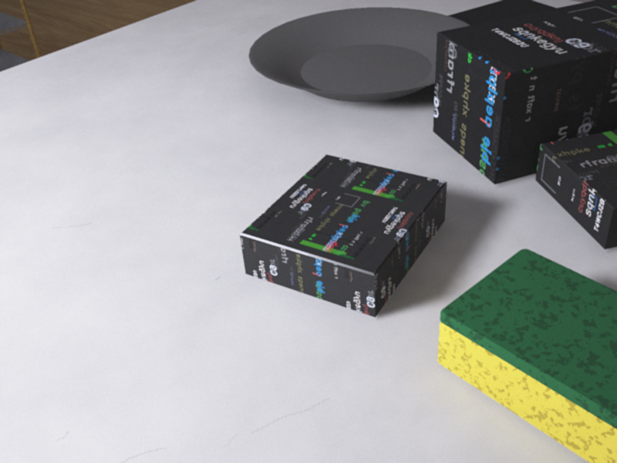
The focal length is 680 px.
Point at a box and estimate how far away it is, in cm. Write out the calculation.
Location: (345, 232)
Edge pixels: (273, 203), (420, 252)
Apparent size = sqrt((420 - 273)**2 + (252 - 203)**2) = 155 px
Real size ~ 8.3 cm
Depth = focal length * real size / apparent size = 680 * 8.3 / 155 = 36.4 cm
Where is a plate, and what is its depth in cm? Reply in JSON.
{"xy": [354, 52], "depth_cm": 60.1}
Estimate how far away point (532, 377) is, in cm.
26.0
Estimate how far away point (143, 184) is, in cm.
45.1
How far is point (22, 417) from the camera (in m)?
0.296
